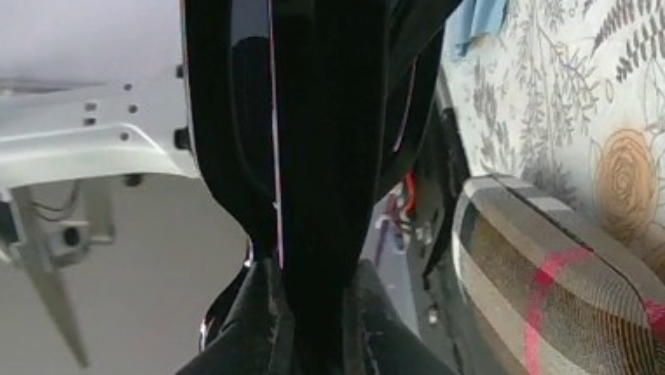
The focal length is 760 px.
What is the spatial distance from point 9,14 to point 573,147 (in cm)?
65.5

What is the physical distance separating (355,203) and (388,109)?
0.056 feet

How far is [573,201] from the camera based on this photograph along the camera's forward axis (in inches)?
11.56

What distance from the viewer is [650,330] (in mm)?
200

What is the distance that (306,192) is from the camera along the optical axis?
0.391 ft

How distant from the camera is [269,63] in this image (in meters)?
0.118

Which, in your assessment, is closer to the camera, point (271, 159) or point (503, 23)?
point (271, 159)

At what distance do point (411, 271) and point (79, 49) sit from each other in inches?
19.01

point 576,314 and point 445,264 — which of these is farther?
point 445,264

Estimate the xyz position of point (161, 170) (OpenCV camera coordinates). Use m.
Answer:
(-0.113, -0.012, 0.496)

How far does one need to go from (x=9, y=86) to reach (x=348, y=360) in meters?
0.844

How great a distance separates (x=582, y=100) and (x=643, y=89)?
0.140ft

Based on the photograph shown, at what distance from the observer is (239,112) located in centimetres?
12.3

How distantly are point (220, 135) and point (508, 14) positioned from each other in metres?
0.272

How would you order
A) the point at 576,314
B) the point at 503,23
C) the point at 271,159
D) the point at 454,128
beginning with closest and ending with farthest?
the point at 271,159 → the point at 576,314 → the point at 503,23 → the point at 454,128

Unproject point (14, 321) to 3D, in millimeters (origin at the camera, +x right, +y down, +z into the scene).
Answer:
(-737, 311, 1742)

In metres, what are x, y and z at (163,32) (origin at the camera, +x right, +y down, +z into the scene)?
(-0.182, -0.166, 0.804)

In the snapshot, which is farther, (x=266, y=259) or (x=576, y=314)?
(x=576, y=314)

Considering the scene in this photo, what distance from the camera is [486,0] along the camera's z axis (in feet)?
1.255

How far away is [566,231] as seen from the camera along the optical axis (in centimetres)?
24.9

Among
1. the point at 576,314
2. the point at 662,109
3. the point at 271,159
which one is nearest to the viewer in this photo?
the point at 271,159

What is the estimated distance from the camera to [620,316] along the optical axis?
0.203 meters

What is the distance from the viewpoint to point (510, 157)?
1.182 ft
